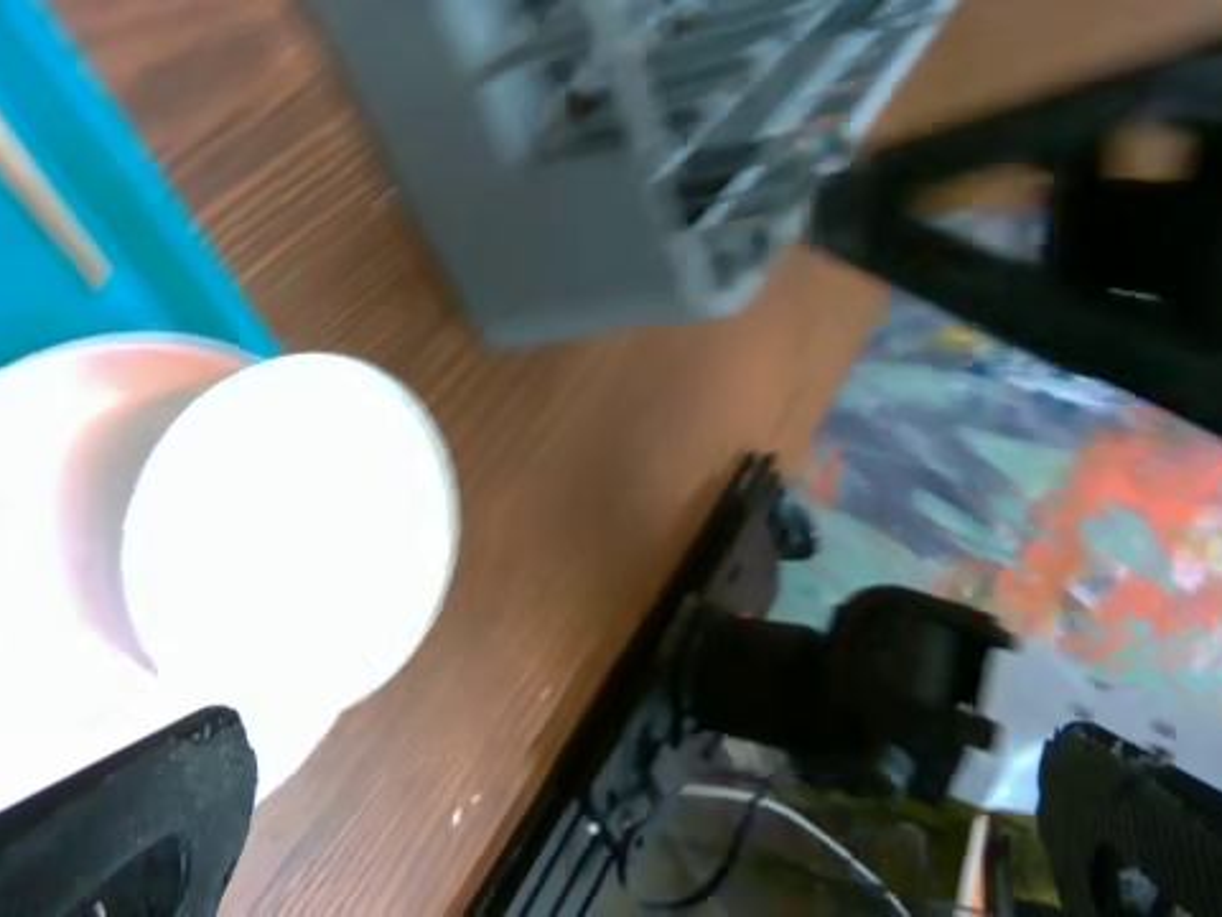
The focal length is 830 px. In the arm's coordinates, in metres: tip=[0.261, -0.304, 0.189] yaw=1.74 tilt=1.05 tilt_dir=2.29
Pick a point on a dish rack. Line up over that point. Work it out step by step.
Dish rack: at (614, 131)
Where the gripper would land: (179, 640)
Gap right in the image ≈ 0.119 m
Gap up in the image ≈ 0.135 m
Image right, in the arm's axes = (cos(yaw), sin(yaw)) = (cos(1.74), sin(1.74)) = (-0.168, 0.986)
Image up, in the arm's axes = (-sin(yaw), cos(yaw)) = (-0.986, -0.168)
Move = gap right · image right + gap up · image up = 0.119 · (-0.168, 0.986) + 0.135 · (-0.986, -0.168) = (-0.153, 0.095) m
Goal = tip + move = (0.261, -0.304) + (-0.153, 0.095) = (0.108, -0.209) m
Length of the move = √((-0.153)² + 0.095²) = 0.180 m
Lined up already (within 0.02 m)? 0.180 ≥ 0.02, so no
